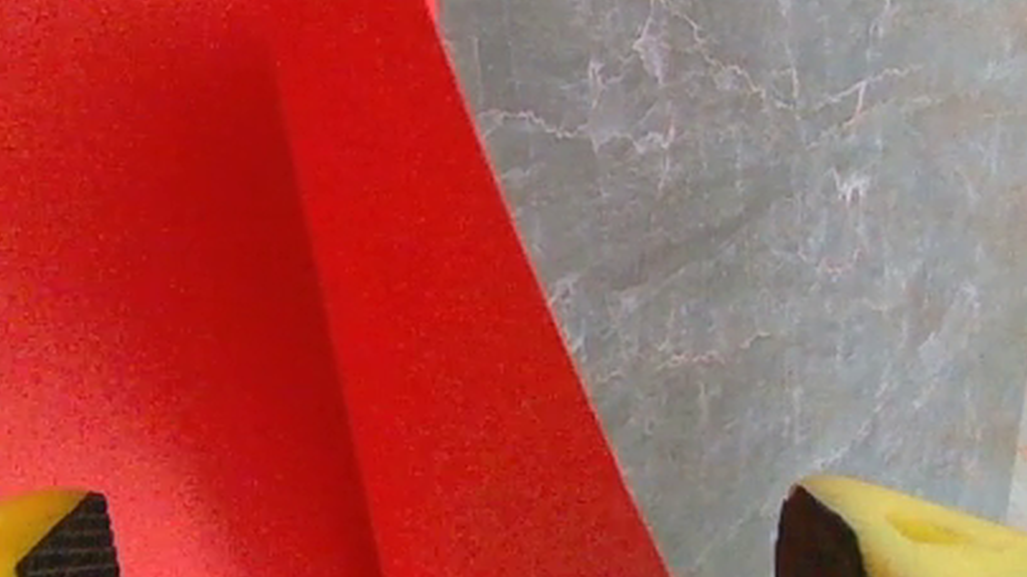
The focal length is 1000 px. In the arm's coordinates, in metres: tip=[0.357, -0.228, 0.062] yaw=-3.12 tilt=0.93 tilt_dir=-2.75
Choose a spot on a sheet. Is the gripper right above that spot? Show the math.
Sheet: pixel (54, 291)
Going straight down, the gripper lands at: (147, 414)
Offset right in the image: about -0.010 m
Offset up in the image: about 0.017 m
Image right, in the arm's axes = (cos(yaw), sin(yaw)) = (cos(-3.12), sin(-3.12)) = (-1.000, -0.022)
Image up, in the arm's axes = (-sin(yaw), cos(yaw)) = (0.022, -1.000)
Move = offset right * image right + offset up * image up = -0.010 * (-1.000, -0.022) + 0.017 * (0.022, -1.000) = (0.010, -0.017) m
Target = tip + move = (0.357, -0.228) + (0.010, -0.017) = (0.367, -0.245) m
Length of the move = sqrt(0.010^2 + (-0.017)^2) = 0.01972 m
Lined up (within 0.02 m)? 0.01972 < 0.02, so yes
